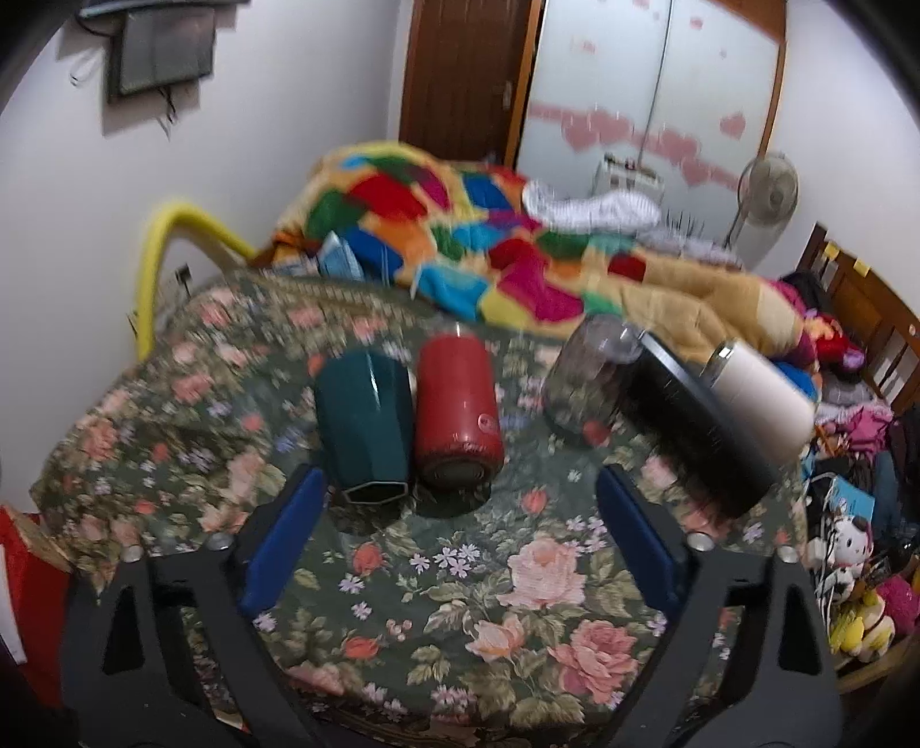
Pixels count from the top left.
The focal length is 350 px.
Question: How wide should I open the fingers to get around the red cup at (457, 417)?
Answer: 2.2 in

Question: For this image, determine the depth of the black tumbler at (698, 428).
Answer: 9.5 in

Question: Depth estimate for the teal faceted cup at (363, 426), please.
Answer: 8.1 in

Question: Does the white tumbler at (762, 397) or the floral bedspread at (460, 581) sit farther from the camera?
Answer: the white tumbler

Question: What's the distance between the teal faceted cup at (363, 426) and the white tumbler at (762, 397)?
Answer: 13.6 in

